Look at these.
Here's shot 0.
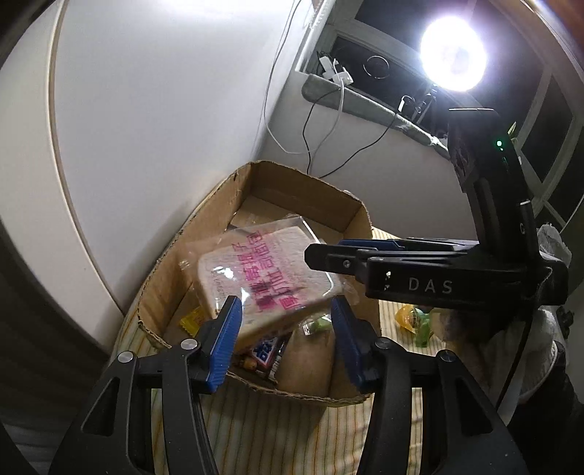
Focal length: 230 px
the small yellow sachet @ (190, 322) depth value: 16.3 cm
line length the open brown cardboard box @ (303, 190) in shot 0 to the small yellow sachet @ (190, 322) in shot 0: 22.7 cm
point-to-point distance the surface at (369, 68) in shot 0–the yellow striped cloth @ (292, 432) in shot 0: 217.8 cm
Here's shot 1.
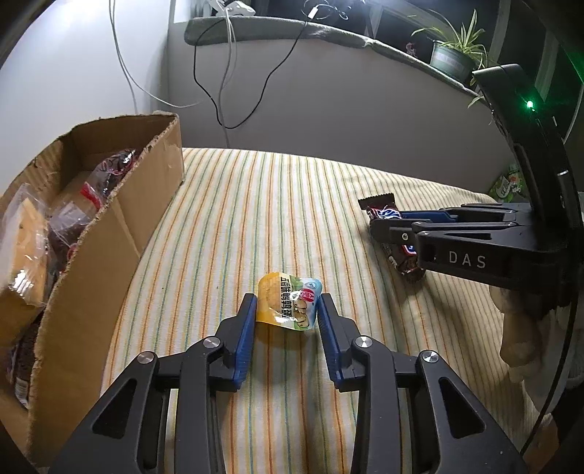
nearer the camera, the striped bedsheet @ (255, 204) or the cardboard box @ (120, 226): the cardboard box
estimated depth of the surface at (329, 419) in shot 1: 9.1 cm
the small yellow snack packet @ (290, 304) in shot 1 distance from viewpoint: 11.1 cm
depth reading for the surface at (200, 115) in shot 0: 19.2 cm
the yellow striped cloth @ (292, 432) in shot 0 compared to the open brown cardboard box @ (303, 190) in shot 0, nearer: the yellow striped cloth
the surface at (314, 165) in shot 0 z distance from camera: 66.6 cm
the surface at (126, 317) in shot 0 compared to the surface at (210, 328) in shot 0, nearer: the surface at (210, 328) in shot 0
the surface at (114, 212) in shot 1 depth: 8.8 cm
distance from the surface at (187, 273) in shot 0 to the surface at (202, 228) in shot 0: 5.1 cm
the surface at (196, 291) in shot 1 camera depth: 12.8 cm
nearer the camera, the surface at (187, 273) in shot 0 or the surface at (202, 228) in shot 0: the surface at (187, 273) in shot 0
